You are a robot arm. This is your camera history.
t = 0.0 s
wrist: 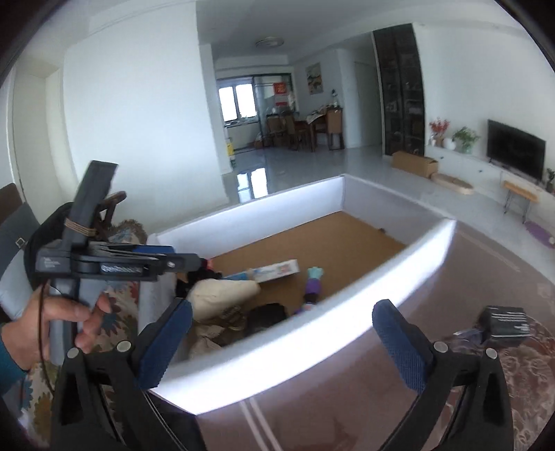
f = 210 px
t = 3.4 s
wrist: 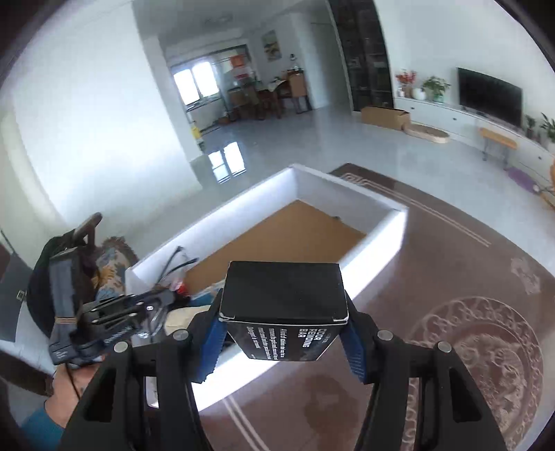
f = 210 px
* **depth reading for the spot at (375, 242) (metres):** 0.3
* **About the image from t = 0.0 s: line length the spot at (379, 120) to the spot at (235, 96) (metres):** 3.4
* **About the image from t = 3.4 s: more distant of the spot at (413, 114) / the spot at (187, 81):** spot at (187, 81)
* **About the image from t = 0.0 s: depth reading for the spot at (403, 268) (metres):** 0.2
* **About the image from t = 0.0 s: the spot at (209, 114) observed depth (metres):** 1.7
